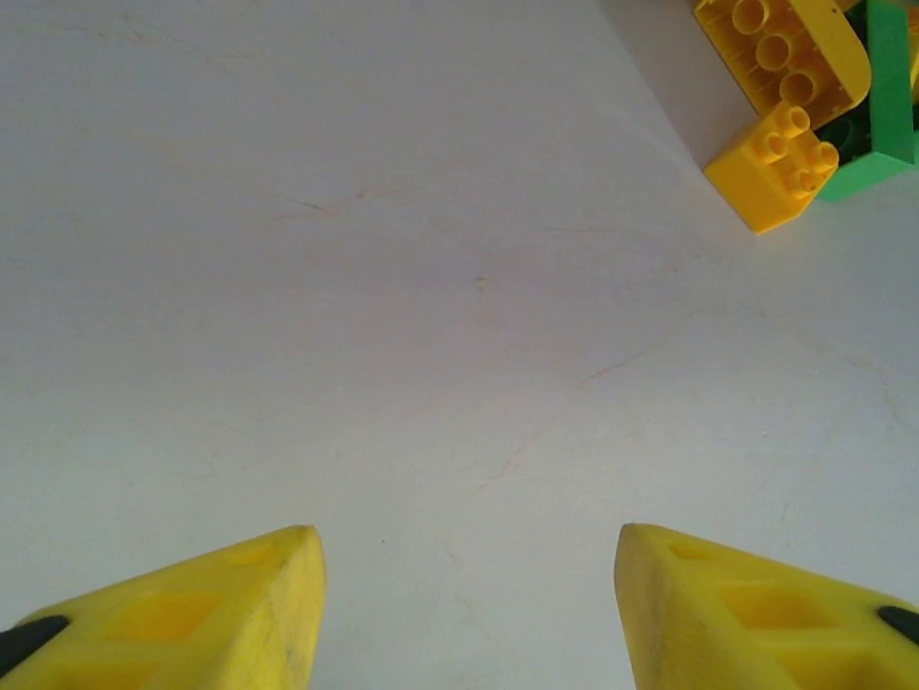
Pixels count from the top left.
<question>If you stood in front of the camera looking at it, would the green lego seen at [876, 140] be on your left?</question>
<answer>yes</answer>
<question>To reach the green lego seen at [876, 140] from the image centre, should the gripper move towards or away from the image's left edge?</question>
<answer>away from</answer>
